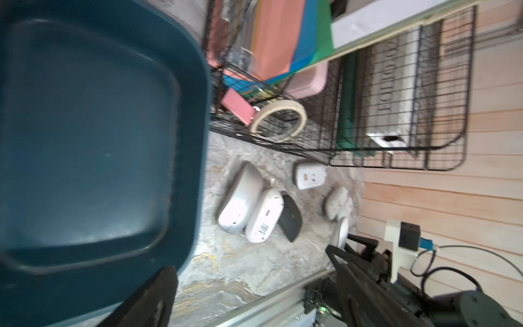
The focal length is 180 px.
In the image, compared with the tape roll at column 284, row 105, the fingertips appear lower.
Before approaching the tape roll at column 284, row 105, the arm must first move 0.038m to the right and 0.045m up.
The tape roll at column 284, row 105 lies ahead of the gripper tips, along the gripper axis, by 0.202m.
